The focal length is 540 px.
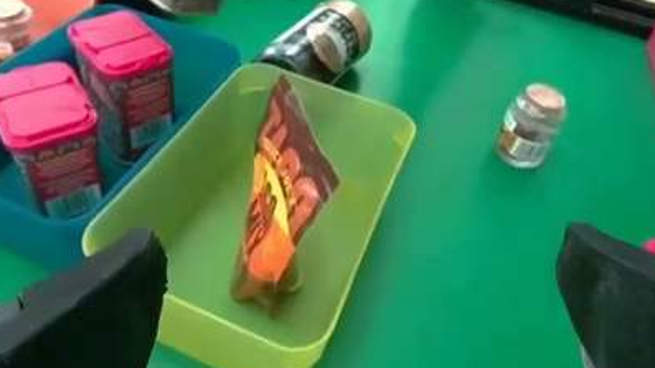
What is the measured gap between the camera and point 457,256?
1.193ft

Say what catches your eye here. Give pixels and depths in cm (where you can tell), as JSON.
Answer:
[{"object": "lime-green tray", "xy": [347, 203], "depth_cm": 37.7}, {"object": "blue tray", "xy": [167, 129]}]

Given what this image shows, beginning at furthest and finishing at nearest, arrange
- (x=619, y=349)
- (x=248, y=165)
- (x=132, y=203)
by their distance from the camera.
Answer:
(x=248, y=165), (x=132, y=203), (x=619, y=349)

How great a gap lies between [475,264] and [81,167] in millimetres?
253

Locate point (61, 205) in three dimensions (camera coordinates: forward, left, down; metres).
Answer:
(0.307, 0.155, 0.013)

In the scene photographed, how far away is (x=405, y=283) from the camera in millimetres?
342

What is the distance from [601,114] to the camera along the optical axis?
1.668 ft

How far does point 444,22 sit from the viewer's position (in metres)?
0.59

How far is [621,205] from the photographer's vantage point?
1.388 ft

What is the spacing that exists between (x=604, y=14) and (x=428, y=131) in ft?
1.14

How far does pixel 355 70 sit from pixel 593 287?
1.390 ft

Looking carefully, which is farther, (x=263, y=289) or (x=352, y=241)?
(x=352, y=241)

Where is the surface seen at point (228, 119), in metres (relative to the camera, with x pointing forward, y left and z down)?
(0.364, 0.068, -0.044)

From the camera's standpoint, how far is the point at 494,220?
0.39 meters

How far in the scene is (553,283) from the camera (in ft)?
1.18

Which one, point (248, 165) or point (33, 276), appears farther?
point (248, 165)

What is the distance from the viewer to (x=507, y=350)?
320 mm

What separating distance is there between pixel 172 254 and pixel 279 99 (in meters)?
0.13
